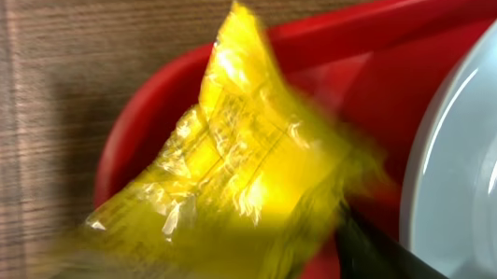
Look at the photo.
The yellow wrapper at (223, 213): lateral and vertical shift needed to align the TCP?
0.3 inches left; 0.6 inches up.
